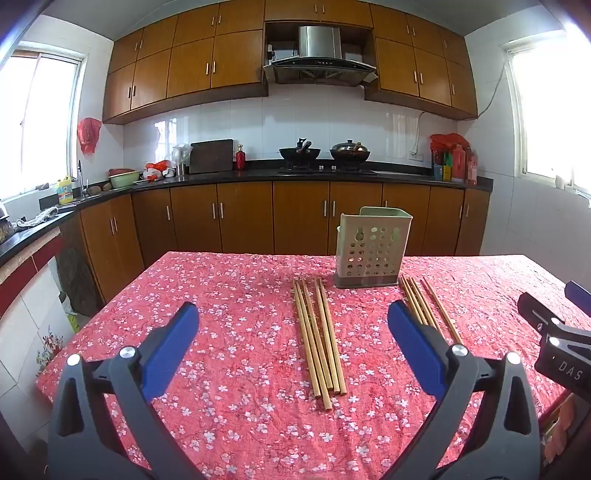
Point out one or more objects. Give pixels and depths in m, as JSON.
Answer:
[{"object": "black counter", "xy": [259, 174], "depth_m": 1.515}, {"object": "range hood", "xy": [320, 55], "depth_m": 1.359}]

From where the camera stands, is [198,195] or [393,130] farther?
[393,130]

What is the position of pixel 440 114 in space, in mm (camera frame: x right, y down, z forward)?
(1517, -1318, 1730)

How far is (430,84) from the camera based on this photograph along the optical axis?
1351 mm

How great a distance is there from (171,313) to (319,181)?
1.299 m

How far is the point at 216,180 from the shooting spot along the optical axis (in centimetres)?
144.5

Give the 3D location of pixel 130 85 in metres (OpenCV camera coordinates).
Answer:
(-1.499, -1.420, 1.284)

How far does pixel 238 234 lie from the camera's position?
157.7 centimetres

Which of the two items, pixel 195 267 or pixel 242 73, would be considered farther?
pixel 242 73

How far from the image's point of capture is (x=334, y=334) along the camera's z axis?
299mm

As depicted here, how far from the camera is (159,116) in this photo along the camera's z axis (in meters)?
1.758

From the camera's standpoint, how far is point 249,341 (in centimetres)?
28.8

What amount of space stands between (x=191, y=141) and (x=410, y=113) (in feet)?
7.098

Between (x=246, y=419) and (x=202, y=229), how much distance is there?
1538 mm

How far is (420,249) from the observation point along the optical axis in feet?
5.405

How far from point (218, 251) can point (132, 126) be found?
70.11 inches

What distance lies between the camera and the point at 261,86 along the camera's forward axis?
1474 millimetres

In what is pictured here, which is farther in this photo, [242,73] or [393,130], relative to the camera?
[393,130]
